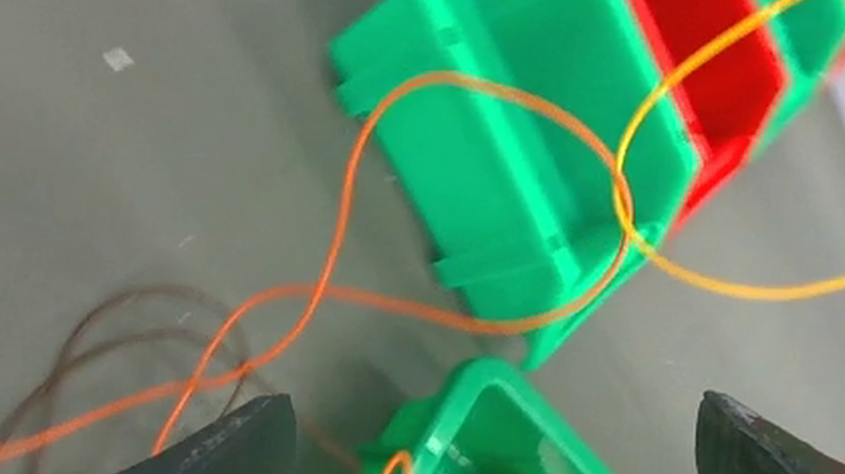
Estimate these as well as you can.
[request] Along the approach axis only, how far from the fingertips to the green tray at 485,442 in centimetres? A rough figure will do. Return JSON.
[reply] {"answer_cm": 10}
